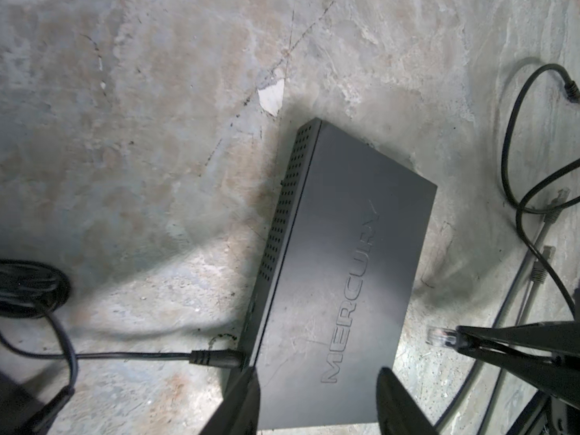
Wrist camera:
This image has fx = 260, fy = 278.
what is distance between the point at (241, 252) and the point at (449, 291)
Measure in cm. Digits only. 19.2
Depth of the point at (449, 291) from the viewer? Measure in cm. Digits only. 22.6
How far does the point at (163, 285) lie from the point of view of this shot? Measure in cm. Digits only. 14.3
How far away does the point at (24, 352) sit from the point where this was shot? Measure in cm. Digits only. 12.3
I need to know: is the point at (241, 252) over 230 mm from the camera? No.
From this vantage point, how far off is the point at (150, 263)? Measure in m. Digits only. 0.141
